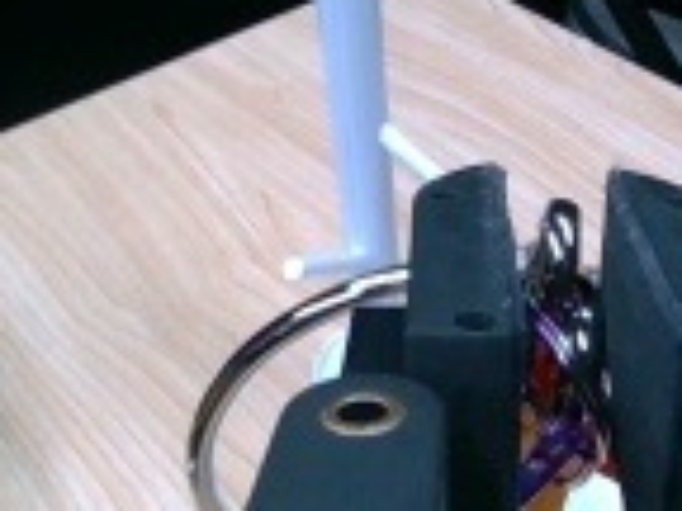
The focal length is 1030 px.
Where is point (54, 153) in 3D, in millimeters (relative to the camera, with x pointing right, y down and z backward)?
(-158, -58, -600)

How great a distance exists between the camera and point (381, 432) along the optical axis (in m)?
0.069

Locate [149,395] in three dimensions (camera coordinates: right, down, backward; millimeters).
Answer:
(-80, 60, -457)

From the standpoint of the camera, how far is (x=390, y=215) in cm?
37.0

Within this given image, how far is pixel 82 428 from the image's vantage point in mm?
448

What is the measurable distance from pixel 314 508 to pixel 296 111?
1.817ft

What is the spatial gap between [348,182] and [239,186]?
0.209 m

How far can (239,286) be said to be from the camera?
50.2 cm

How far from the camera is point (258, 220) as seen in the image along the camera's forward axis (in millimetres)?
537

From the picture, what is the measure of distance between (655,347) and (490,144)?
0.491 meters

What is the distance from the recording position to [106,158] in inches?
23.30

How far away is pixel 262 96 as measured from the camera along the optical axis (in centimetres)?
62.1

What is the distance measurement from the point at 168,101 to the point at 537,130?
0.222m

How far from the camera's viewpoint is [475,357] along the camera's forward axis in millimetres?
76

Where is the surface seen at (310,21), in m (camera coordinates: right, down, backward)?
(-0.018, -0.155, -0.682)

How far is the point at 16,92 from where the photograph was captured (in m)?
1.065

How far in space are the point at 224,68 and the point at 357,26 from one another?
34.6 cm

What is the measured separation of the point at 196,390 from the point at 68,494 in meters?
0.066
